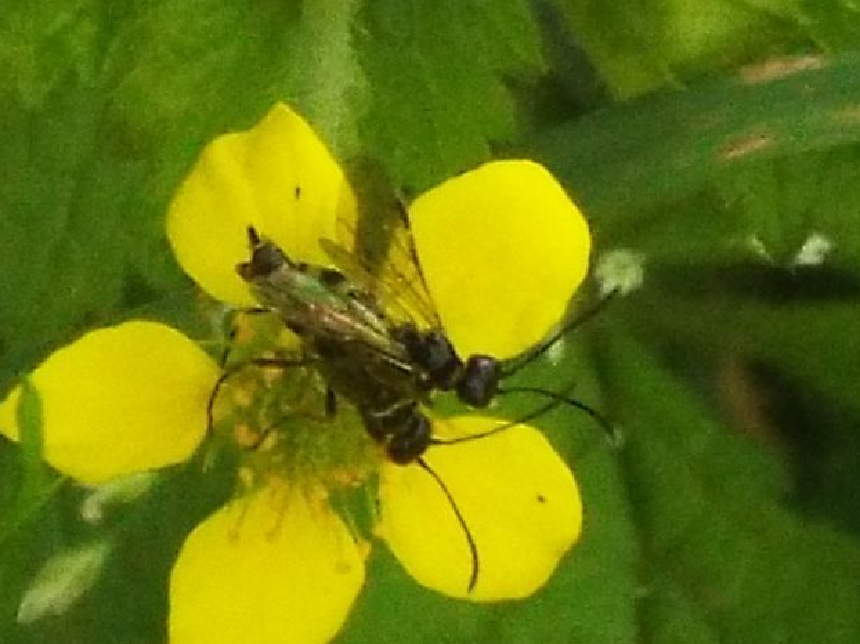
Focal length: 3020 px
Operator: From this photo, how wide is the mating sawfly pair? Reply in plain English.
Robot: In reality, the mating sawfly pair is 0.4 centimetres wide.
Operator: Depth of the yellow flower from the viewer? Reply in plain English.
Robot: The camera sees the yellow flower at a depth of 8.1 centimetres.
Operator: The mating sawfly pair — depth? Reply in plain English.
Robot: The mating sawfly pair has a depth from the camera of 7.9 centimetres.
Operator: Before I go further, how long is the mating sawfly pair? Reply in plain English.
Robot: The real-world length of the mating sawfly pair comes to approximately 1.1 centimetres.
